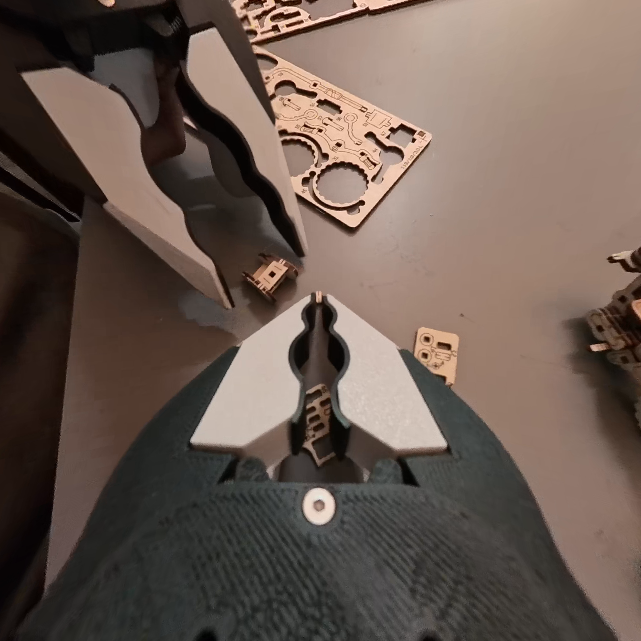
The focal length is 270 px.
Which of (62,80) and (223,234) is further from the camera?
(223,234)

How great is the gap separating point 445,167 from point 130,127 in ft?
0.573

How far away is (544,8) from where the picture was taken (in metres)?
0.211

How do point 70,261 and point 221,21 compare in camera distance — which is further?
point 70,261

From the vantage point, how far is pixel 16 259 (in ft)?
0.548

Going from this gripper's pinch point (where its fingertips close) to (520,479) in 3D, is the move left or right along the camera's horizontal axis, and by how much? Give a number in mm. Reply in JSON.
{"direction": "right", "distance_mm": 43}

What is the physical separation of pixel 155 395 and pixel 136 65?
0.156 meters

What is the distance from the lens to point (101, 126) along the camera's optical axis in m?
0.097

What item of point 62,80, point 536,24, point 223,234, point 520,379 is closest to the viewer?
point 62,80

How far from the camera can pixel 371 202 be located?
0.555 feet

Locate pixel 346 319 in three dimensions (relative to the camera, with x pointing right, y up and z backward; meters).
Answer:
(0.010, 0.000, -0.110)

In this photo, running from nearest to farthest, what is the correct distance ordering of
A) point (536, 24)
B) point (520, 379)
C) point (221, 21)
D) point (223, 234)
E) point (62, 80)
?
1. point (62, 80)
2. point (221, 21)
3. point (520, 379)
4. point (223, 234)
5. point (536, 24)

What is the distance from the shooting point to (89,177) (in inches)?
3.82

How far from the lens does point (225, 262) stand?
16.8 cm

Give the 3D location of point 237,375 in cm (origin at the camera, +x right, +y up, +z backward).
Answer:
(-2.6, -1.7, -8.3)

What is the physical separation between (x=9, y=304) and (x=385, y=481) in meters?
0.223

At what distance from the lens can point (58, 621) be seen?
40mm

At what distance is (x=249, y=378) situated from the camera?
8.2cm

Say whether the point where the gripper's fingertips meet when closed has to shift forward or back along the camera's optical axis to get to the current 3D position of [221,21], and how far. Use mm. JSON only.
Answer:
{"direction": "back", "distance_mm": 39}

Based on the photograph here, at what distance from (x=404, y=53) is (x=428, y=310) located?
0.208 metres

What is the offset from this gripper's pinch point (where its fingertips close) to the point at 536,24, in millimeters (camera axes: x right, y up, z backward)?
(166, 213, -55)

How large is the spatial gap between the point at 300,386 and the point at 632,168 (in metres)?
0.249

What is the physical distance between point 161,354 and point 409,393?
0.459ft

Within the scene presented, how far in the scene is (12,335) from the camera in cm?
15.3

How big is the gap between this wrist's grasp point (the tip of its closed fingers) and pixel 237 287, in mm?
51

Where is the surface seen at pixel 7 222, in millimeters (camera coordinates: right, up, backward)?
(-201, 63, -173)

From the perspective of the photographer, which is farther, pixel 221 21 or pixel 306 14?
pixel 306 14
